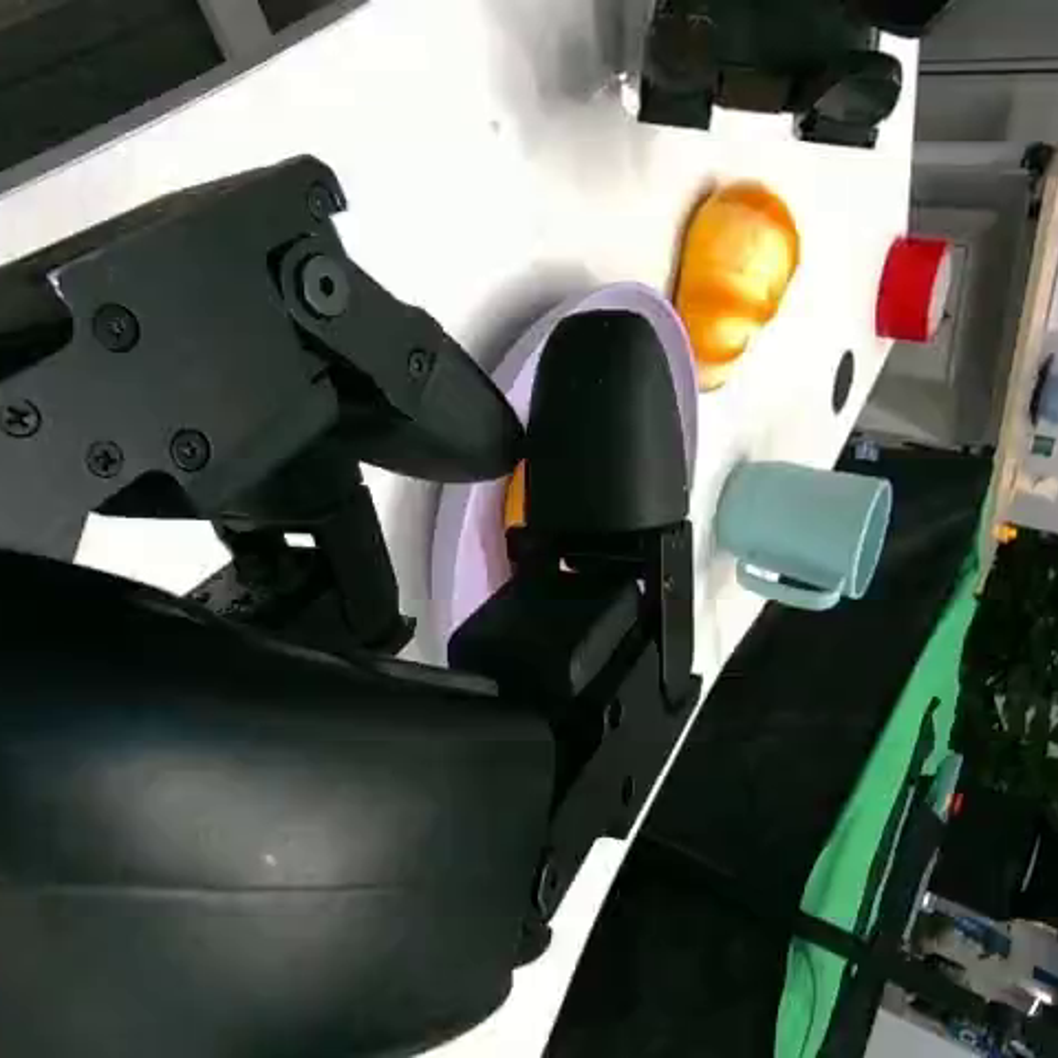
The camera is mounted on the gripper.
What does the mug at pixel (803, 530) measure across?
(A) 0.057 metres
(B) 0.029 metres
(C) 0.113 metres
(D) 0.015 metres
C
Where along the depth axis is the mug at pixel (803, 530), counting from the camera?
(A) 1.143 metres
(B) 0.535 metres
B
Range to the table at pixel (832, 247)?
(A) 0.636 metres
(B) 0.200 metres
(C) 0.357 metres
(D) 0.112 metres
A
